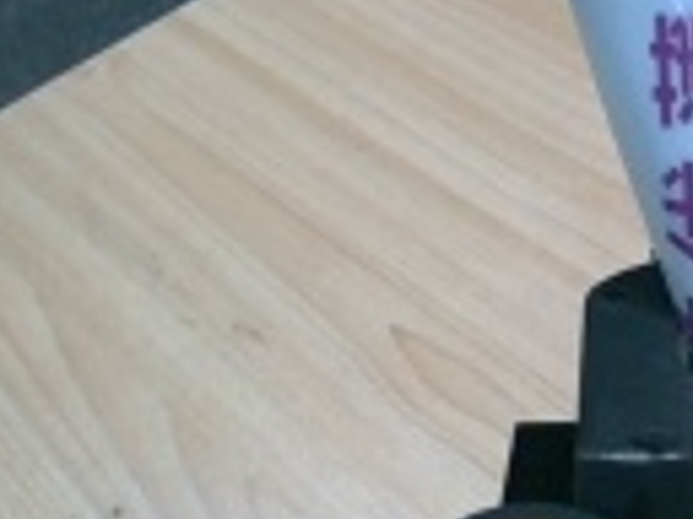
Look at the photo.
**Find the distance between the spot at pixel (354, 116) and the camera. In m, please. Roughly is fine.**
~0.38 m

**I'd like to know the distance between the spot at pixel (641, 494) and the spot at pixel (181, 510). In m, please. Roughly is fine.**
~0.24 m

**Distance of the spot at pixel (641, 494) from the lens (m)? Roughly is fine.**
~0.07 m

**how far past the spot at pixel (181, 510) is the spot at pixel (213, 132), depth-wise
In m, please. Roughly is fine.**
~0.09 m

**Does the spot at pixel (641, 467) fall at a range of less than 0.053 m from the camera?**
No

